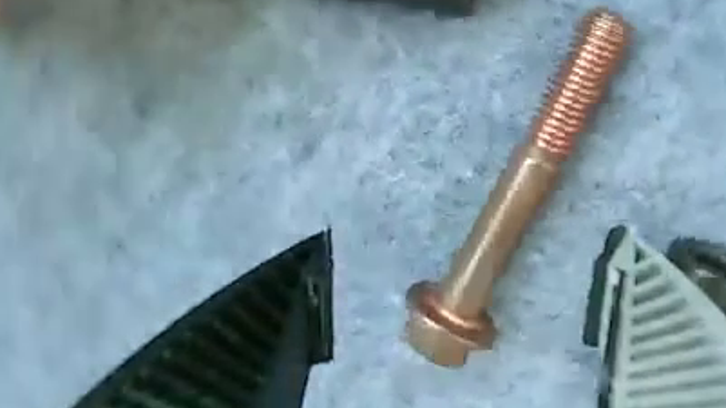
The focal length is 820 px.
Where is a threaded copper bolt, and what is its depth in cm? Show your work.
Pixel: (451, 323)
Edge pixels: (431, 360), (590, 11)
Size in pixels = sqrt((590 - 431)^2 + (360 - 11)^2) = 384 px
Real size ≈ 7.2 cm
Distance = focal length * real size / size in pixels = 820 * 7.2 / 384 = 15.4 cm
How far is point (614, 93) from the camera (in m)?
0.15
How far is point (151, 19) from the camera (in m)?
0.15
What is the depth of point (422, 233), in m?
0.16
